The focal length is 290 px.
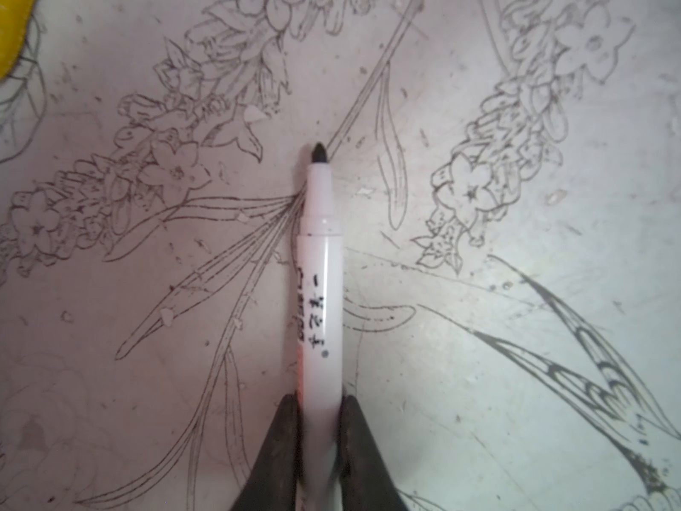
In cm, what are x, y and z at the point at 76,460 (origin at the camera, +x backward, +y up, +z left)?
(-9.8, -7.0, 9.6)

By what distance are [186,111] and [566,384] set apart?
146 mm

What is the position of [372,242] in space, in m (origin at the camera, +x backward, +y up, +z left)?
(-0.093, 0.004, -0.010)

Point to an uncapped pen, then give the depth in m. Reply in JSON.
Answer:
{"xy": [319, 310], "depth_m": 0.085}

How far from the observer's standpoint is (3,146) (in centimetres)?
8.8

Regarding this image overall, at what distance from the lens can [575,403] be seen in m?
0.10

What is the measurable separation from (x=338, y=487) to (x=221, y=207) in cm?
9.2

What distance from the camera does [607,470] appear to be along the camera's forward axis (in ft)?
0.33

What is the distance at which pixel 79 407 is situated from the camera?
0.10m

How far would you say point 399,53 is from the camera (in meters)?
0.09

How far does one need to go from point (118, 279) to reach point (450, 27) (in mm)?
130

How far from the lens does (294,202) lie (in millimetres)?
91

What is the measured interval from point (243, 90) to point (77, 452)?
0.13 meters

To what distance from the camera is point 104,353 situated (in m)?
0.10

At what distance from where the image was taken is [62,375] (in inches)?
3.76
